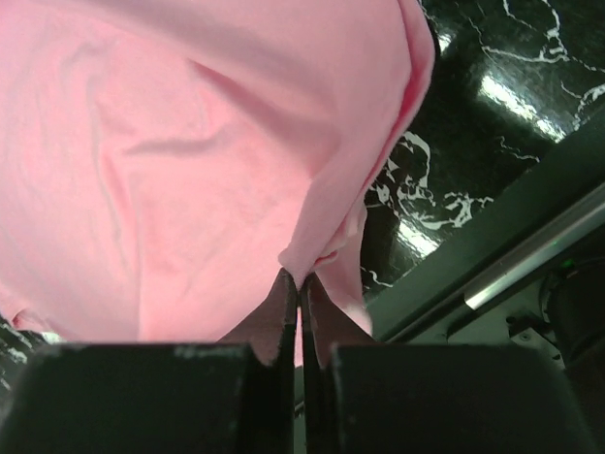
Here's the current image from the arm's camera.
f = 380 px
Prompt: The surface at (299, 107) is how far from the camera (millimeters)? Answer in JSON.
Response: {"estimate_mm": 248}

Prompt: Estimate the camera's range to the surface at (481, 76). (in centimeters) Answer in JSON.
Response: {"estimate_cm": 20.9}

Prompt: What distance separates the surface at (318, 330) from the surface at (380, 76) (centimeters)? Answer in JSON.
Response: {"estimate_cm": 18.1}

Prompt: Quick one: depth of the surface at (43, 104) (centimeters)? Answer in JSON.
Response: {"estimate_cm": 32.9}

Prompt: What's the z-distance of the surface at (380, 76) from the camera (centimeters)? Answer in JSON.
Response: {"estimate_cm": 22.2}

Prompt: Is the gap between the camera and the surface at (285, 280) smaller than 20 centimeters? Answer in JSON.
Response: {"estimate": true}

